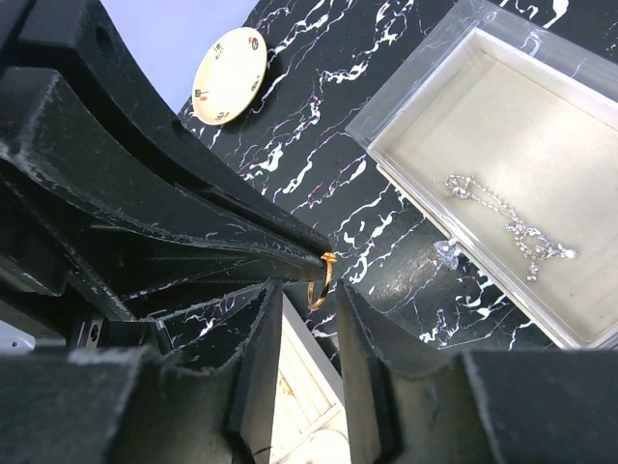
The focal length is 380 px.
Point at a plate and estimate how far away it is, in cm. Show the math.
Position in the image: (230, 72)
Endpoints: (204, 121), (255, 30)
Span in pixels = sqrt((255 - 204)^2 + (121 - 30)^2) = 104 px
Physical span ≈ 15.1 cm
Depth = focal length * physical span / span in pixels = 380 * 15.1 / 104 = 55.2 cm
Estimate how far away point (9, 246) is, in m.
0.08
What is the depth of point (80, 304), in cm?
12.8
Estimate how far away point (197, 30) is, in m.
0.59
